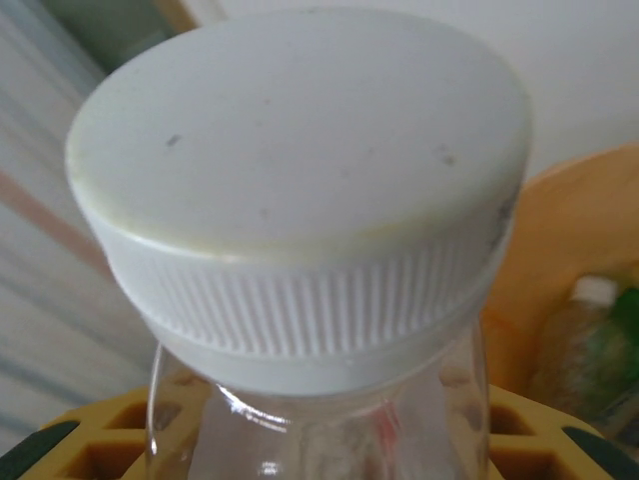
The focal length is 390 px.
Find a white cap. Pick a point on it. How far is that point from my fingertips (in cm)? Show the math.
Where the fingertips would meet: pixel (319, 379), depth ≈ 9.4 cm
White cap: pixel (597, 290), depth ≈ 34.4 cm
Forward = object depth - fingertip depth = 34.4 - 9.4 = 25.0 cm
Right of the fingertips ≈ 24.7 cm
Down from the fingertips ≈ 1.3 cm
Straight-line distance = √(forward² + right² + down²) = √(25.0² + 24.7² + 1.3²) = 35.2 cm
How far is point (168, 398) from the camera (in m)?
0.071
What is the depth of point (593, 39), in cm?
41.1
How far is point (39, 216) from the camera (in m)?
0.685
